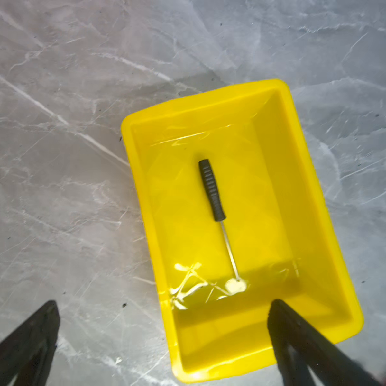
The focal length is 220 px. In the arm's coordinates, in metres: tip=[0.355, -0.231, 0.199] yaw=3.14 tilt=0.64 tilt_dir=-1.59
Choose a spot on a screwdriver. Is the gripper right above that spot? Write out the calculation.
Screwdriver: at (211, 191)
Spot straight below the gripper: (163, 270)
Offset right in the picture ≈ 0.060 m
Offset up in the picture ≈ 0.079 m
Picture right, in the arm's axes = (cos(yaw), sin(yaw)) = (cos(3.14), sin(3.14)) = (-1.000, 0.002)
Picture up, in the arm's axes = (-sin(yaw), cos(yaw)) = (-0.002, -1.000)
Move = offset right * picture right + offset up * picture up = 0.060 * (-1.000, 0.002) + 0.079 * (-0.002, -1.000) = (-0.060, -0.079) m
Target = tip + move = (0.355, -0.231) + (-0.060, -0.079) = (0.295, -0.310) m
Length of the move = sqrt((-0.060)^2 + (-0.079)^2) = 0.099 m
Lined up (within 0.02 m)? 0.099 >= 0.02, so no
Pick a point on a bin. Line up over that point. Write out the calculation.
Bin: at (313, 174)
Spot straight below the gripper: (163, 270)
Offset right in the picture ≈ 0.148 m
Offset up in the picture ≈ 0.084 m
Picture right, in the arm's axes = (cos(yaw), sin(yaw)) = (cos(3.14), sin(3.14)) = (-1.000, 0.002)
Picture up, in the arm's axes = (-sin(yaw), cos(yaw)) = (-0.002, -1.000)
Move = offset right * picture right + offset up * picture up = 0.148 * (-1.000, 0.002) + 0.084 * (-0.002, -1.000) = (-0.148, -0.084) m
Target = tip + move = (0.355, -0.231) + (-0.148, -0.084) = (0.207, -0.315) m
Length of the move = sqrt((-0.148)^2 + (-0.084)^2) = 0.170 m
Lined up to begin with (within 0.02 m)? 0.170 >= 0.02, so no
